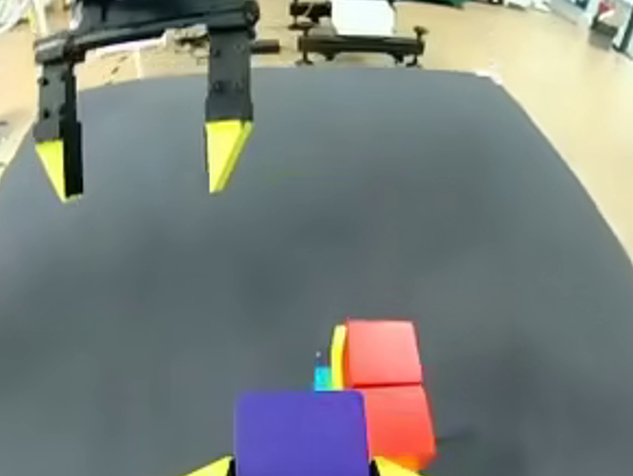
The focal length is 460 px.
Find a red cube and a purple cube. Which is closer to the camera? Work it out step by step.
Red cube: pixel (380, 346), depth ≈ 19.3 cm
Purple cube: pixel (297, 442), depth ≈ 9.8 cm
Comparison: 9.8 < 19.3
Closer: purple cube
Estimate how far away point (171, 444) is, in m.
0.279
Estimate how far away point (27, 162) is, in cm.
45.8
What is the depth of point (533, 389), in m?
0.312
